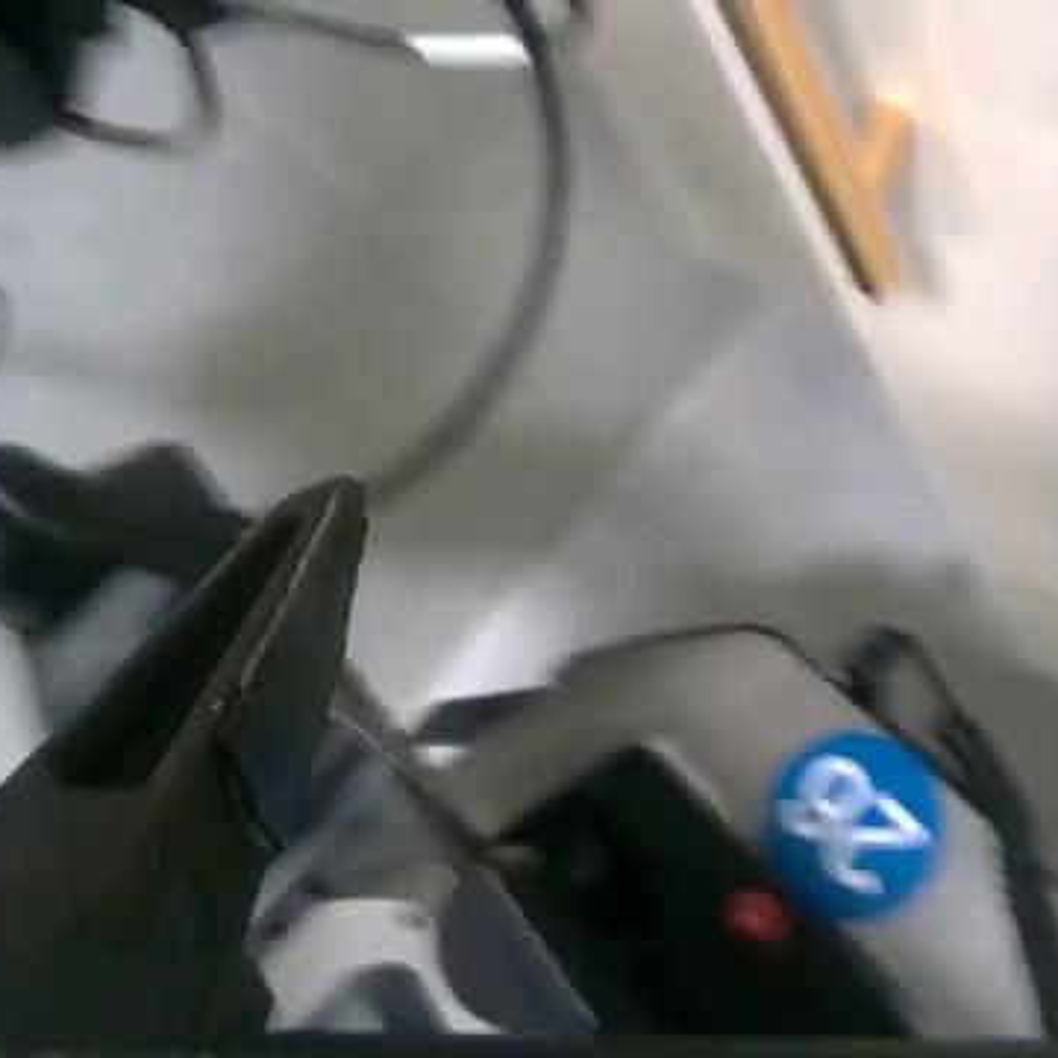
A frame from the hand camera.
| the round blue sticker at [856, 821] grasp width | 91 millimetres |
